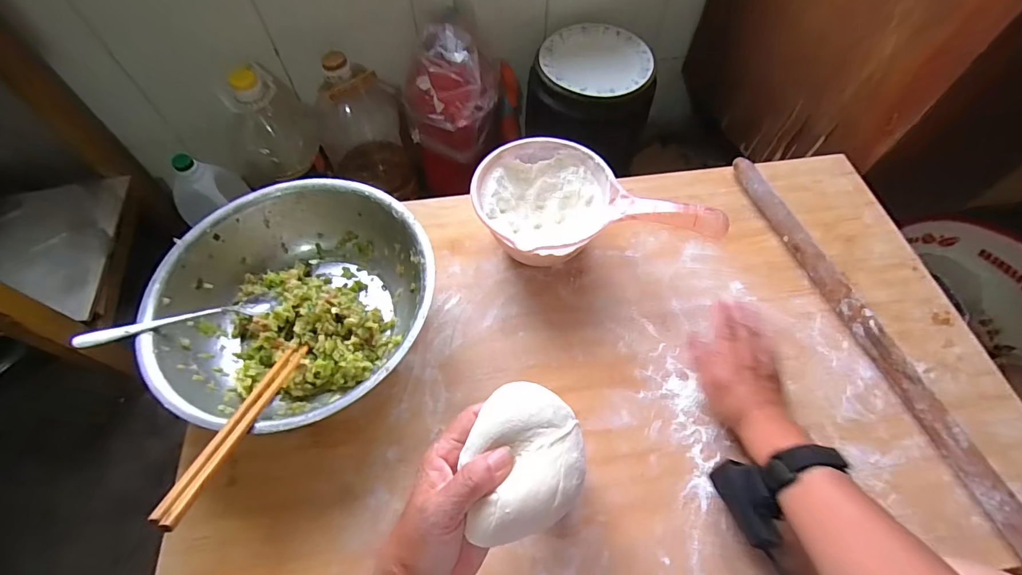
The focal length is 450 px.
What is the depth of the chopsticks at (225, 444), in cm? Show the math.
Opposite edges: (298, 346), (158, 526)
True span parallel to the image plane ≈ 19.3 cm
Span in pixels = sqrt((298 - 158)^2 + (526 - 346)^2) = 228 px
Distance from the camera = focal length * true span / span in pixels = 450 * 19.3 / 228 = 38.1 cm
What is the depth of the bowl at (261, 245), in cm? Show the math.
Opposite edges: (140, 303), (431, 302)
True span parallel to the image plane ≈ 30.9 cm
Span in pixels = sqrt((431 - 140)^2 + (303 - 302)^2) = 291 px
Distance from the camera = focal length * true span / span in pixels = 450 * 30.9 / 291 = 47.8 cm
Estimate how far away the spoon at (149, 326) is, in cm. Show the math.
Opposite edges: (70, 343), (276, 303)
True span parallel to the image plane ≈ 20.7 cm
Span in pixels = sqrt((276 - 70)^2 + (343 - 303)^2) = 210 px
Distance from the camera = focal length * true span / span in pixels = 450 * 20.7 / 210 = 44.4 cm
